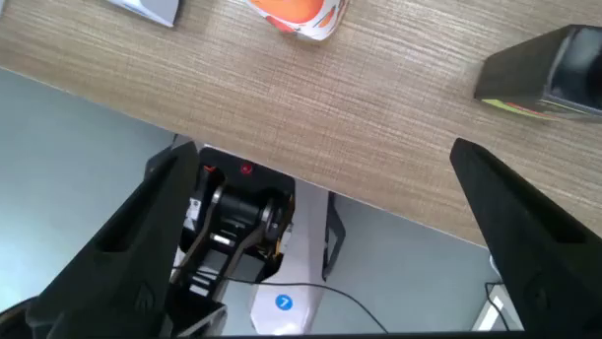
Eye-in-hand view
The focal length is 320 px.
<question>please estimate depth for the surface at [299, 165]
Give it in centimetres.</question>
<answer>Approximately 26.3 cm</answer>
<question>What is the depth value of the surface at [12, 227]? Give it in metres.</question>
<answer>Approximately 1.229 m</answer>
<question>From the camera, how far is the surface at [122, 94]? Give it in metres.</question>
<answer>Approximately 0.285 m</answer>
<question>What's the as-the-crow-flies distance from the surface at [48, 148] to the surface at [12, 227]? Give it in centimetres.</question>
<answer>Approximately 37.3 cm</answer>
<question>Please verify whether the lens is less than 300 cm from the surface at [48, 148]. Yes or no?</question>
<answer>Yes</answer>
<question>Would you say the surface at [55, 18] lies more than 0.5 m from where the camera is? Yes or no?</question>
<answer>No</answer>
